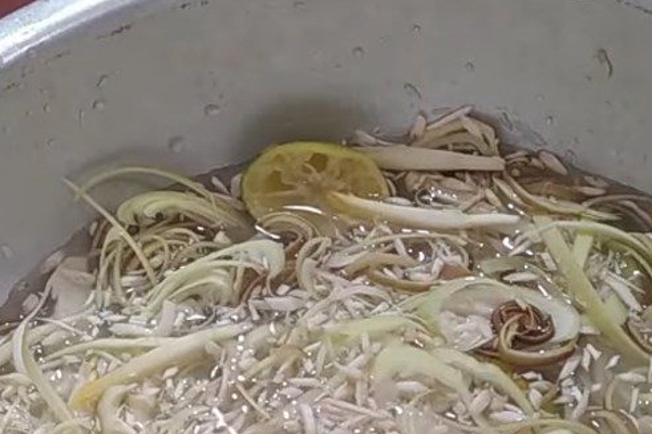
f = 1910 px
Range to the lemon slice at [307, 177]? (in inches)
26.6
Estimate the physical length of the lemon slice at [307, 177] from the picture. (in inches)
1.9
